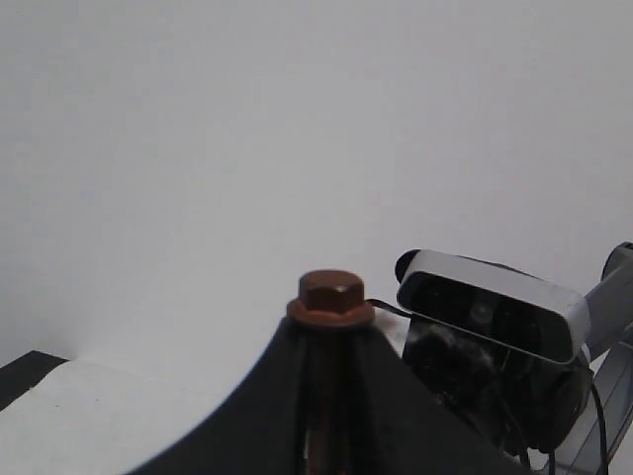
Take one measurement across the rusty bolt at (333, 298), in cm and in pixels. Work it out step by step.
Actual size ≈ 1.5 cm
Opposite edges: (296, 298), (363, 298)
Size in pixels = 363 − 296 = 67 px
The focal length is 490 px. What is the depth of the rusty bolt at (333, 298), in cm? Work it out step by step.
Distance = focal length × actual size ÷ size in pixels = 490 × 1.5 ÷ 67 = 11.0 cm
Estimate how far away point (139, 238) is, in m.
0.695
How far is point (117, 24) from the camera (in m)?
0.608
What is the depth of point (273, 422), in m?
0.073
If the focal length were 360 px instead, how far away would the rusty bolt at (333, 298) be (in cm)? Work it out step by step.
Distance = focal length × actual size ÷ size in pixels = 360 × 1.5 ÷ 67 = 8.1 cm
